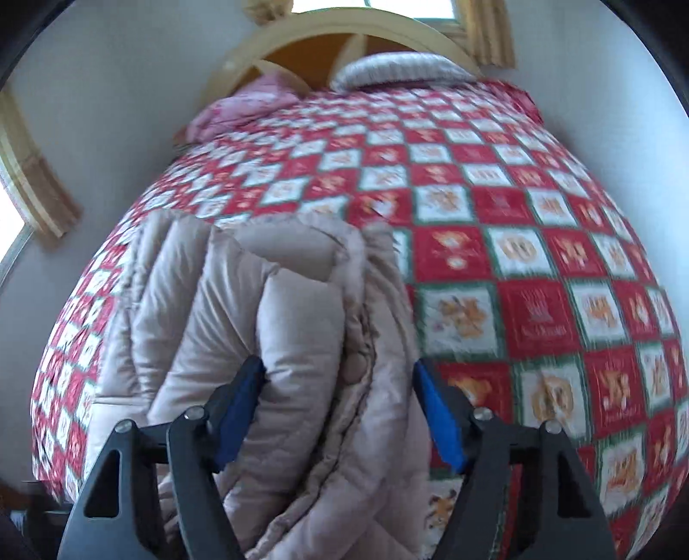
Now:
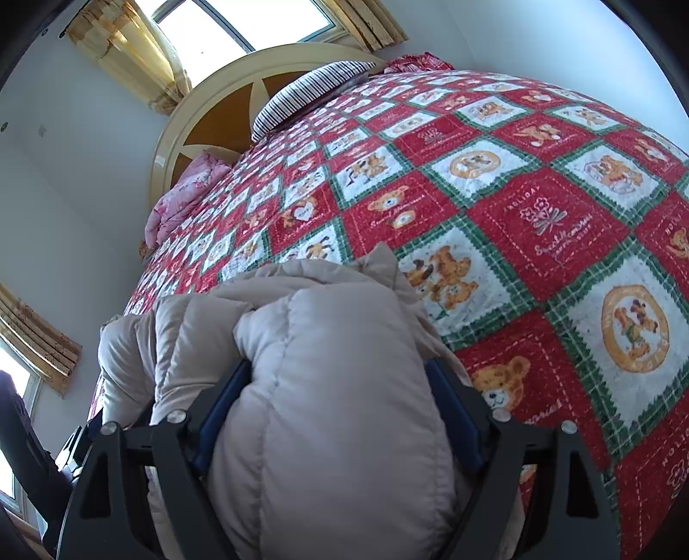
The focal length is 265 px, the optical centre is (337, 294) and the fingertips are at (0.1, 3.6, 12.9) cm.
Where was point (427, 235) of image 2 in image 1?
[466, 283]
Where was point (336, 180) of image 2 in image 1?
[415, 193]
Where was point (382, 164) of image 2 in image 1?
[454, 202]
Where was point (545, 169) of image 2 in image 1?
[558, 282]
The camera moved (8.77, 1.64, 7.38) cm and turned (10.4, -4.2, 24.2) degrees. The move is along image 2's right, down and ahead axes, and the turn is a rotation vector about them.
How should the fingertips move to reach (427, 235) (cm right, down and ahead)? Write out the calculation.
In image 1: (466, 283)
Lens distortion: too large to triangulate
Estimated depth ≈ 18.4 cm
Right of the camera ≈ 6.7 cm
Down from the camera ≈ -4.3 cm
Offset = (right, down, depth) - fingertips = (6.7, -4.3, 18.4) - (0.1, 3.6, 12.9) = (6.6, -7.9, 5.5) cm
Would closing now pinch that exact spot? no
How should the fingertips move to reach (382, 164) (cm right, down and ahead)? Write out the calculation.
In image 1: (454, 202)
Lens distortion: too large to triangulate
Estimated depth ≈ 27.4 cm
Right of the camera ≈ 5.1 cm
Down from the camera ≈ -14.9 cm
Offset = (right, down, depth) - fingertips = (5.1, -14.9, 27.4) - (0.1, 3.6, 12.9) = (5.0, -18.5, 14.5) cm
Would closing now pinch that exact spot? no
